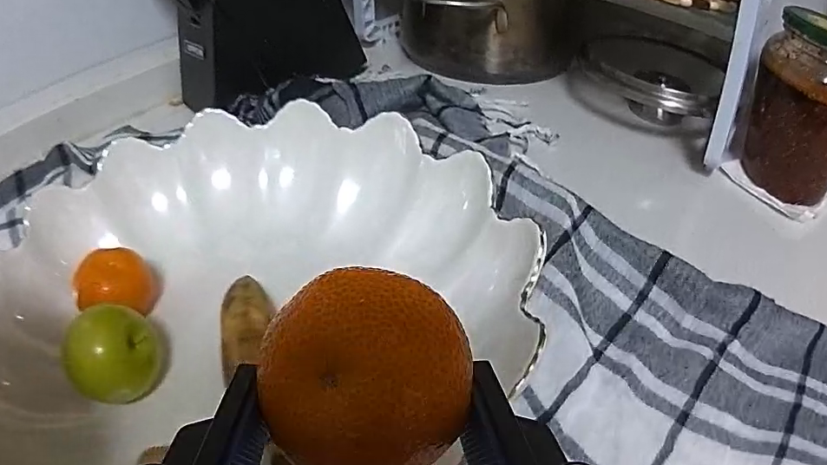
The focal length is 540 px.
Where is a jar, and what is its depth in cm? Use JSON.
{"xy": [810, 109], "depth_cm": 28.1}
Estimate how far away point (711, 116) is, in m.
0.36
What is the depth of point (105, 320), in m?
0.22
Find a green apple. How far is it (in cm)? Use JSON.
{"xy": [110, 352], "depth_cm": 21.9}
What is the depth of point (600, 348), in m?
0.26
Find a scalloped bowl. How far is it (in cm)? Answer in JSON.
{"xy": [298, 196], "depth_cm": 32.9}
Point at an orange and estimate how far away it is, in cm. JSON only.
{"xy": [365, 372], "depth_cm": 9.7}
